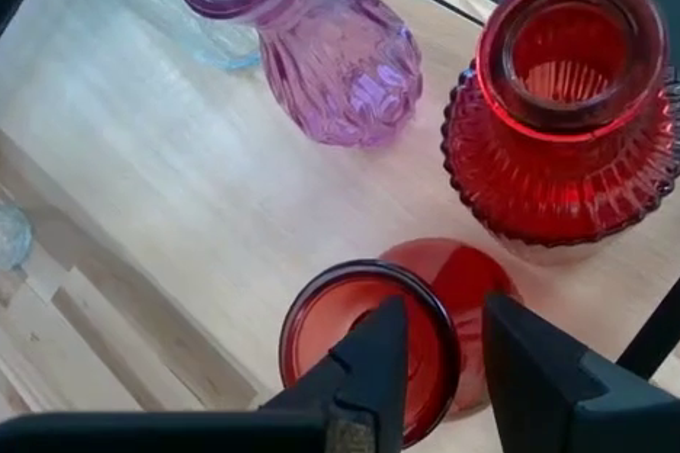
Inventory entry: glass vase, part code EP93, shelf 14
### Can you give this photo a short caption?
A gripper among colored glassware on light wood.

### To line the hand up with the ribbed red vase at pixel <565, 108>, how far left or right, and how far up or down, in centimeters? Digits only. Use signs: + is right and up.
(1.7, 4.8)

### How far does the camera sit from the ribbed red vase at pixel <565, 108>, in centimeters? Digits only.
7.6

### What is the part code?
EP93

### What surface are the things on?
They are on a pale, wood-look surface.

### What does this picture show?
A dark gripper reaches over a smooth red glass piece, with a ribbed red glass vase, a purple glass vase and some clear glass nearby.

